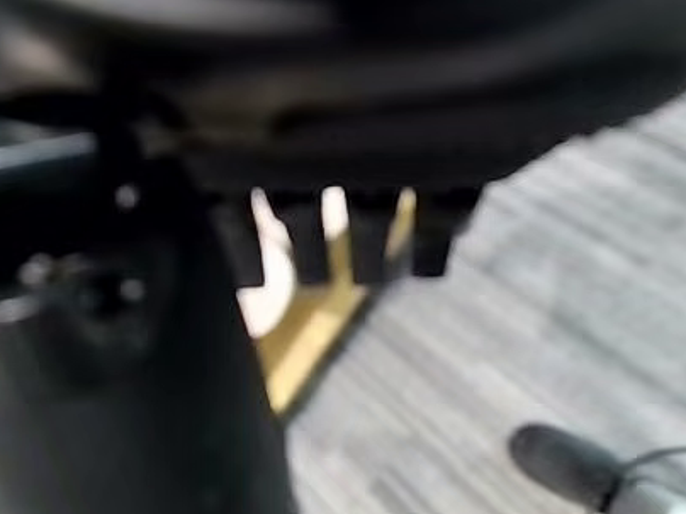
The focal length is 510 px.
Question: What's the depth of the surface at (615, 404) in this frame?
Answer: 51.1 cm from the camera.

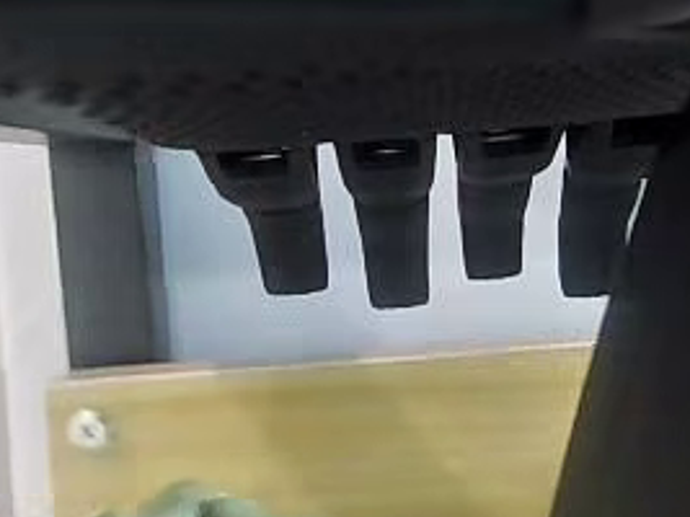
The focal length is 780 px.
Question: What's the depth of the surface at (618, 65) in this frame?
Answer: 7.0 cm from the camera.

